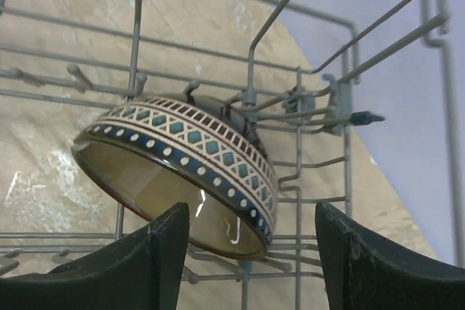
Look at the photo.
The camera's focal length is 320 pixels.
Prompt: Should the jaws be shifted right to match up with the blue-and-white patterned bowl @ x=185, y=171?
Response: Nope.

